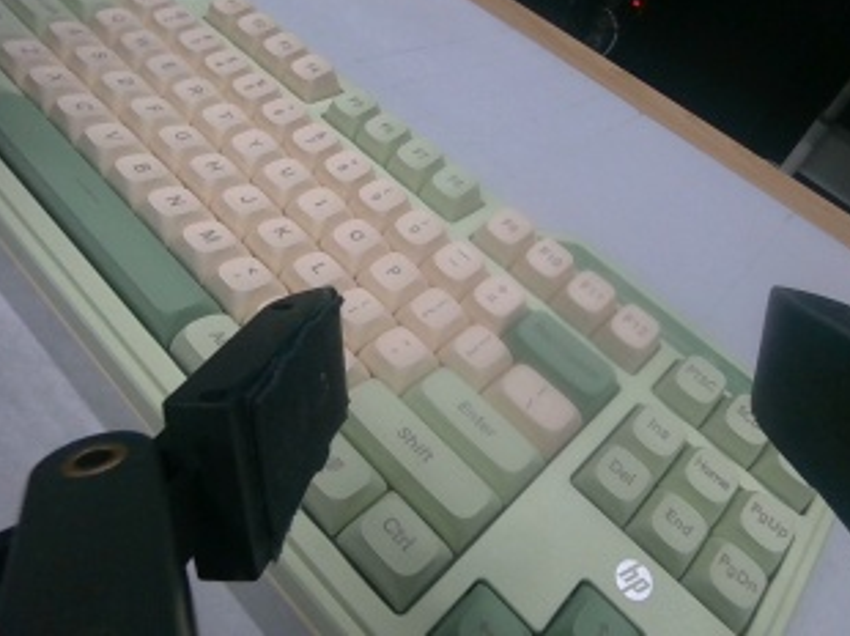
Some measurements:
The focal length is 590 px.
Find the true width of the Ctrl key located at x=390, y=544.
(a) 0.6cm (b) 1.1cm (c) 2.1cm (d) 0.3cm
Answer:
c
Which one's nearer, the Ctrl key located at x=390, y=544 or the keyboard located at x=555, y=492?
(a) the Ctrl key (b) the keyboard
Answer:
a
If you stretched a string from the keyboard located at x=555, y=492 straight to the Ctrl key located at x=390, y=544, how long would it be?
(a) 1.5cm (b) 2.7cm (c) 8.7cm (d) 4.8cm
Answer:
d
